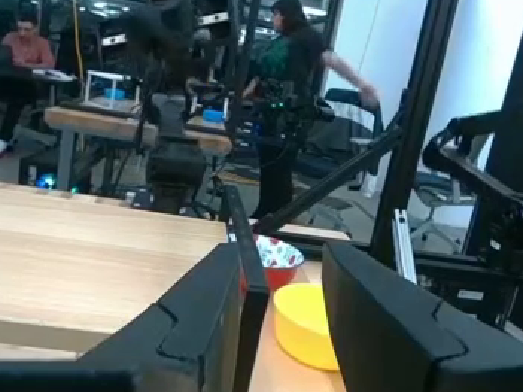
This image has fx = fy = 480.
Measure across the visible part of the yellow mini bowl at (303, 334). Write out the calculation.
True size ~ 9.2 cm
Opposite edges: (293, 285), (310, 366)
Size in the image = sqrt((310 - 293)**2 + (366 - 285)**2) = 83 px
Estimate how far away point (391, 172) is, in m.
0.783
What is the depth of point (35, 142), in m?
4.902
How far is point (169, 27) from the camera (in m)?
0.556
